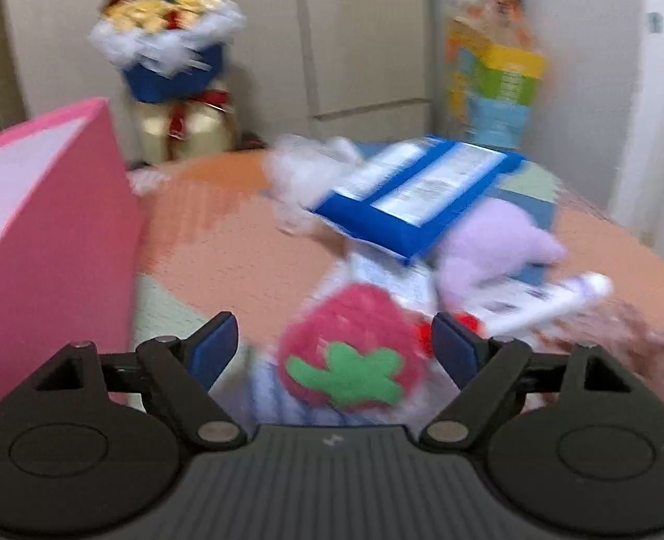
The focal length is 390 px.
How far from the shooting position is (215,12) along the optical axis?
0.524m

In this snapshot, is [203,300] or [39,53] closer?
[203,300]

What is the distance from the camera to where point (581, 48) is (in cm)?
47.5

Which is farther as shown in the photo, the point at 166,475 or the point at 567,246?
the point at 567,246

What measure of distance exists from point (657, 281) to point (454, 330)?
21.8cm

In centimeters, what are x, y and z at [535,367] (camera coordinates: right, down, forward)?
(5.1, 2.6, 8.8)

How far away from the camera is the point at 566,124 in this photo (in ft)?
1.885

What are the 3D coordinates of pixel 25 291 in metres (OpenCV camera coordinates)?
(-0.107, 0.011, 0.106)

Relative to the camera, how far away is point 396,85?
0.970 metres

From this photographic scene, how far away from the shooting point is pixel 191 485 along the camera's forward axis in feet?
0.164

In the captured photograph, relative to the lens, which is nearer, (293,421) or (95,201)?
(293,421)

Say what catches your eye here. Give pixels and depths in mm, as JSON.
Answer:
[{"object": "strawberry plush", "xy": [352, 354], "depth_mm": 152}]

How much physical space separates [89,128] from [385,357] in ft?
0.693

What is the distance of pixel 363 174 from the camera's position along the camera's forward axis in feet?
0.788

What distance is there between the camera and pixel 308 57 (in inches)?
33.37

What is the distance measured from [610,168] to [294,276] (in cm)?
57.6

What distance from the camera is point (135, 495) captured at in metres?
0.046

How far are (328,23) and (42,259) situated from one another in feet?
2.989
